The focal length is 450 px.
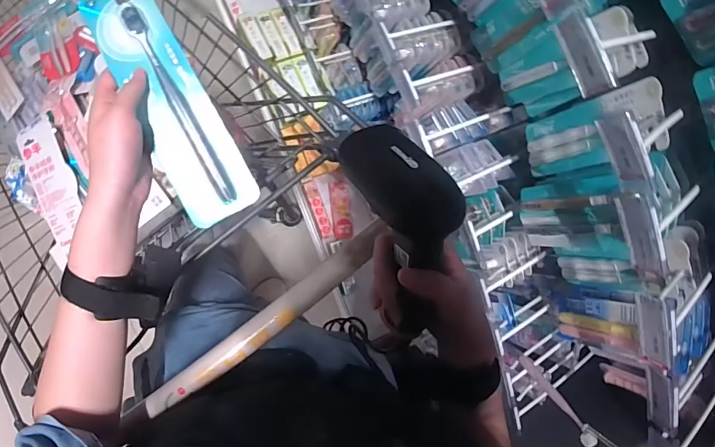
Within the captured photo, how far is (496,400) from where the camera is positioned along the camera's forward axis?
1.220 ft

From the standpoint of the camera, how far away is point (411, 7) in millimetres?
620

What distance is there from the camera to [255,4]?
1174 mm

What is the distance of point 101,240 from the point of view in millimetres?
289

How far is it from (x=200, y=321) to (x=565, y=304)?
49.3 cm

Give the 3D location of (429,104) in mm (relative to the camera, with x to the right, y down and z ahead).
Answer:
(113, -177, 655)

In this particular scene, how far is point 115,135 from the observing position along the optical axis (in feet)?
0.928

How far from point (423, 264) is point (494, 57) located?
1.131 feet

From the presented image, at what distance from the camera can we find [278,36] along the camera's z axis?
114.3 cm

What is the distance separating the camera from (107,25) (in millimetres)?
309

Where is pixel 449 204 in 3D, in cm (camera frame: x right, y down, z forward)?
(6.4, -1.3, 30.9)

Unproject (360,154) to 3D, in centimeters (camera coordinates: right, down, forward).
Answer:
(0.3, -5.0, 32.5)

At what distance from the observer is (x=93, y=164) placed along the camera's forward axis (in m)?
0.285

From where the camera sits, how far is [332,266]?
1.349 ft

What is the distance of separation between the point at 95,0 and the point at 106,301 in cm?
26.0

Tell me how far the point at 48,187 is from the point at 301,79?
74.0cm

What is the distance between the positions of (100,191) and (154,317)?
0.350ft

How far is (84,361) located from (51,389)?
41 mm
